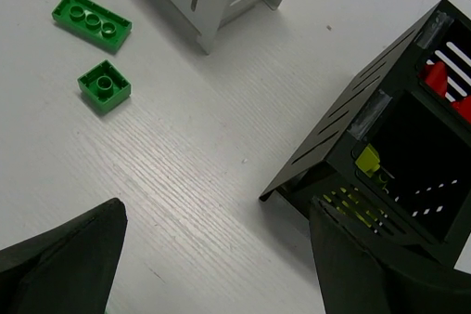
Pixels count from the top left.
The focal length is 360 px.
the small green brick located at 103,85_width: 3.5 centimetres
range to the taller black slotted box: 27.1 centimetres
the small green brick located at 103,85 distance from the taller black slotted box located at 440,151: 28.3 centimetres
